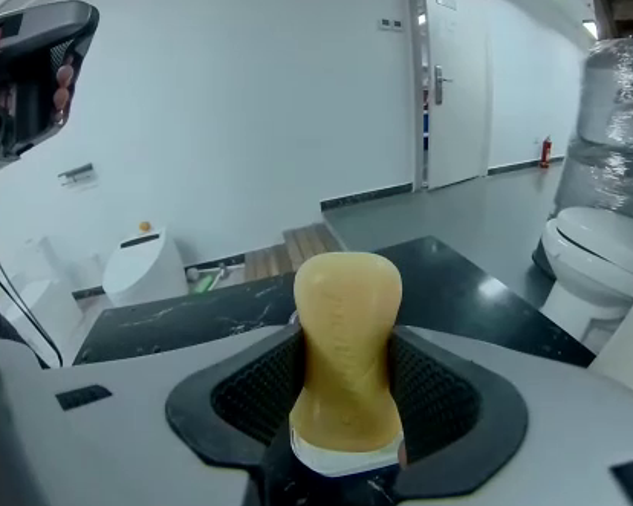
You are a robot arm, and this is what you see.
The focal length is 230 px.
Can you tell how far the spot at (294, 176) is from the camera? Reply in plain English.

The z-distance from the camera to the spot at (294, 176) is 1708 mm.

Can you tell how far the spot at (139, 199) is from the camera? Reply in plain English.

The z-distance from the camera to the spot at (139, 199) is 1493 mm.

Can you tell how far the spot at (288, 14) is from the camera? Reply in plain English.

The z-distance from the camera to the spot at (288, 14) is 1080 mm.

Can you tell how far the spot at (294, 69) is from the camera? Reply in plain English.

The z-distance from the camera to the spot at (294, 69) is 1299 mm.

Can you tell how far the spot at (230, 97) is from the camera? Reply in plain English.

The z-distance from the camera to the spot at (230, 97) is 1311 mm.

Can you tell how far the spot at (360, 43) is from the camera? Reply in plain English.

The z-distance from the camera to the spot at (360, 43) is 1261 mm.

